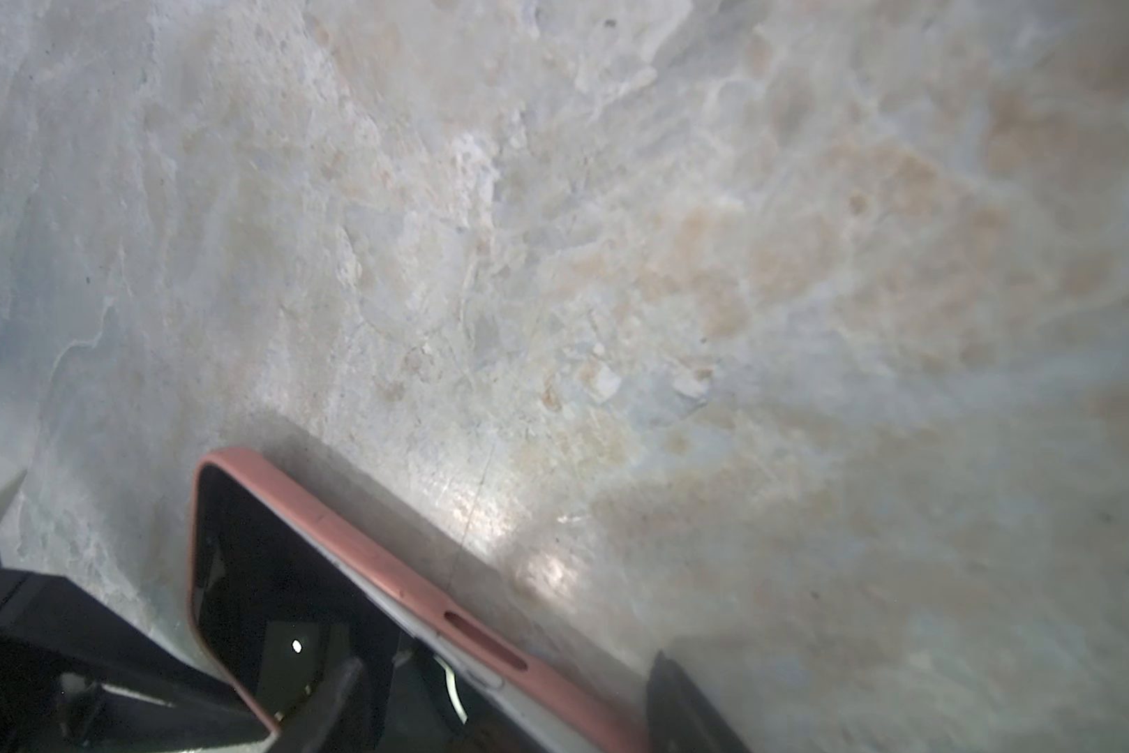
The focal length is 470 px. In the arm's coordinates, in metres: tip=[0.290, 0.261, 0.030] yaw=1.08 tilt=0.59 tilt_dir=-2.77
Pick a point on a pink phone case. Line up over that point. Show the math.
Pink phone case: at (618, 737)
Going straight down, the gripper lands at: (503, 685)
Error right in the image ≈ 0.023 m
Error up in the image ≈ -0.008 m
Image right, in the arm's axes = (cos(yaw), sin(yaw)) = (cos(1.08), sin(1.08)) = (0.471, 0.882)
Image up, in the arm's axes = (-sin(yaw), cos(yaw)) = (-0.882, 0.471)
Move = error right * image right + error up * image up = 0.023 * (0.471, 0.882) + (-0.008) * (-0.882, 0.471) = (0.018, 0.017) m
Goal = tip + move = (0.290, 0.261) + (0.018, 0.017) = (0.308, 0.278) m
Distance to move = sqrt(0.018^2 + 0.017^2) = 0.025 m
Lined up before the move (within 0.02 m)? 0.025 >= 0.02, so no
